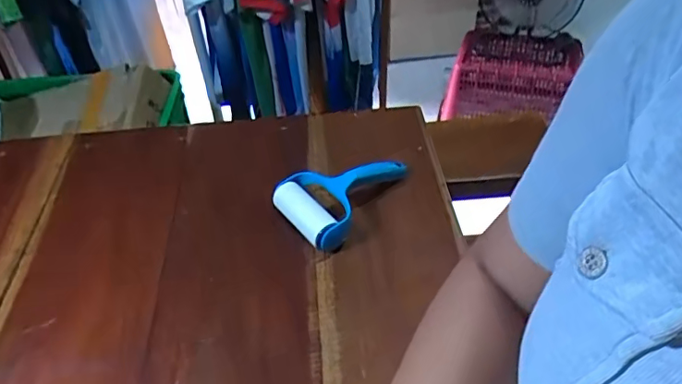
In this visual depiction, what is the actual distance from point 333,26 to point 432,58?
1.456 metres

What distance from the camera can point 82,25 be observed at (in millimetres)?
1311

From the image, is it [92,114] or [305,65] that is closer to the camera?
[92,114]

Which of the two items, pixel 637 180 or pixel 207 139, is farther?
pixel 207 139

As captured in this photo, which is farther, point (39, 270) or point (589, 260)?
point (39, 270)

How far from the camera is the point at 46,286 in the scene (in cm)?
65.5

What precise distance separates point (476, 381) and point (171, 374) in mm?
356

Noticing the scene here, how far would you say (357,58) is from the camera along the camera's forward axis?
4.576 ft

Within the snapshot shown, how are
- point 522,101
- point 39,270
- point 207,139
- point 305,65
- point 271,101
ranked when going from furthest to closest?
1. point 522,101
2. point 271,101
3. point 305,65
4. point 207,139
5. point 39,270

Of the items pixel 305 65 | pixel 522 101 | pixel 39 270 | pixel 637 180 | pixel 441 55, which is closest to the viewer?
pixel 637 180

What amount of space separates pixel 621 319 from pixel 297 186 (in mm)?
552

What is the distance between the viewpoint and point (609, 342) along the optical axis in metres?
0.224

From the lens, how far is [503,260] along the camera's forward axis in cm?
40.6

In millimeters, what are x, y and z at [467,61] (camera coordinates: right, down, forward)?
(493, -511, 2160)

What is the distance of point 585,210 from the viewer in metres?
0.253

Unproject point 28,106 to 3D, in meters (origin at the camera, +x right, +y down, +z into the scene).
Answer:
(-0.689, -0.188, 1.216)

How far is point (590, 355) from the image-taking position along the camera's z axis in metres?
0.232

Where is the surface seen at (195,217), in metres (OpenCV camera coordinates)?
(-0.203, 0.035, 0.769)

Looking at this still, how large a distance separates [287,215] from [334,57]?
776mm

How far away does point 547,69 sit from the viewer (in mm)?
2115

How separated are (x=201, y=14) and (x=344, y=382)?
0.970 meters

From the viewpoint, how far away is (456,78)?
2.109 m

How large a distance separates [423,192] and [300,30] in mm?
653
